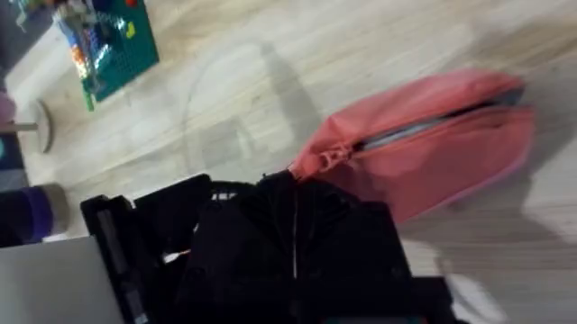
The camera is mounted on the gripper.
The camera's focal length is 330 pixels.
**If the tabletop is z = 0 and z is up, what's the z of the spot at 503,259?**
0.0 cm

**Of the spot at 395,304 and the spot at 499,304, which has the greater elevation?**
the spot at 395,304

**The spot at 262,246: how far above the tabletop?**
19.7 cm

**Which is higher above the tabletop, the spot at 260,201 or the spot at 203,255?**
the spot at 203,255

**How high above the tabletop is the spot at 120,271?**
17.4 cm

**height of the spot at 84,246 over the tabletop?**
18.9 cm

